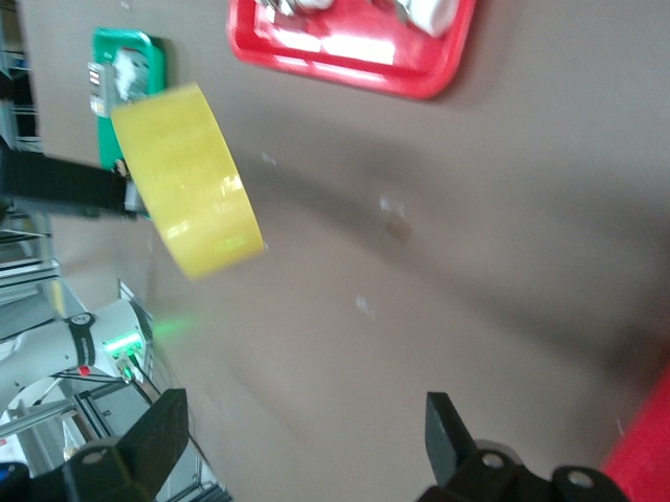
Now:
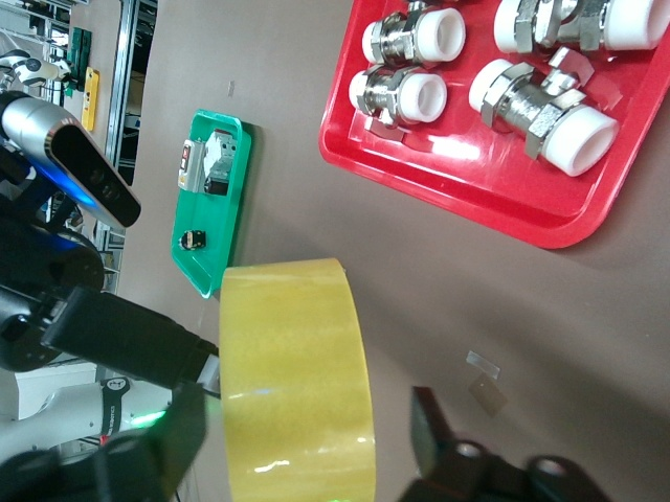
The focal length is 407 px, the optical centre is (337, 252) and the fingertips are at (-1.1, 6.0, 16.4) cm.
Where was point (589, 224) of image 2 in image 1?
[450, 73]
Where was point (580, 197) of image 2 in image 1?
[442, 52]
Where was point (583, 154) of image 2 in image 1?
[439, 14]
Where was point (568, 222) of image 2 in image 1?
[435, 74]
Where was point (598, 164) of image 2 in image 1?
[453, 23]
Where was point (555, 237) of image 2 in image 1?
[427, 89]
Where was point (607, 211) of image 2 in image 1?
[460, 60]
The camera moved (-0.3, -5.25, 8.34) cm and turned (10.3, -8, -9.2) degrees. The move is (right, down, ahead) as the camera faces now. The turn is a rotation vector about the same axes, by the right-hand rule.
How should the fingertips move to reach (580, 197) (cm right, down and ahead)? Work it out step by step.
Match in image 1: (442, 52)
Lens distortion: small
With the camera's turn undone = (442, 52) rotated by (-10.3, 8, 9.2) degrees = (521, 152)
Shift in x = 521 − 580 = -59 px
Pixels from centre = 521 − 337 = 184 px
Depth = (focal length × move right − pixels from centre × move ahead) ÷ shift = (407 × (-0.3) − 184 × 8.34) ÷ (-59) = (-122.1 − 1534.56) ÷ (-59) = -1656.66 ÷ (-59) = 28.1 cm
Right of the camera ≈ 17.0 cm
Down from the camera ≈ -3.9 cm
From the fingertips = (right, down, depth) − fingertips = (17.0, -3.9, 28.1) − (-1.1, 6.0, 16.4) = (18.1, -9.9, 11.7) cm
Between the fingers? no
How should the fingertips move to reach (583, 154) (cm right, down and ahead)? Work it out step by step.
Match in image 1: (439, 14)
Lens distortion: small
With the camera's turn undone = (439, 14) rotated by (-10.3, 8, 9.2) degrees = (521, 117)
Shift in x = 521 − 583 = -62 px
Pixels from centre = 521 − 337 = 184 px
Depth = (focal length × move right − pixels from centre × move ahead) ÷ shift = (407 × (-0.3) − 184 × 8.34) ÷ (-62) = (-122.1 − 1534.56) ÷ (-62) = -1656.66 ÷ (-62) = 26.7 cm
Right of the camera ≈ 16.4 cm
Down from the camera ≈ -6.5 cm
From the fingertips = (right, down, depth) − fingertips = (16.4, -6.5, 26.7) − (-1.1, 6.0, 16.4) = (17.5, -12.5, 10.3) cm
Between the fingers? no
